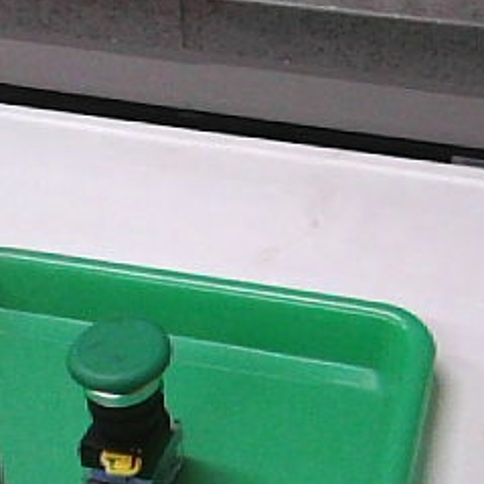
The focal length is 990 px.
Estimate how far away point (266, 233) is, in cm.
56.3
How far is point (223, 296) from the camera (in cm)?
47.9
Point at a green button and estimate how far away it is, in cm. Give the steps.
Pixel: (116, 355)
Edges: (69, 356), (171, 356)
Size in the image = 171 − 69 = 102 px
Physical size ≈ 3.8 cm
Distance = focal length × physical size ÷ size in the image = 990 × 3.8 ÷ 102 = 36.9 cm
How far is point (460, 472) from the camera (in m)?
0.419
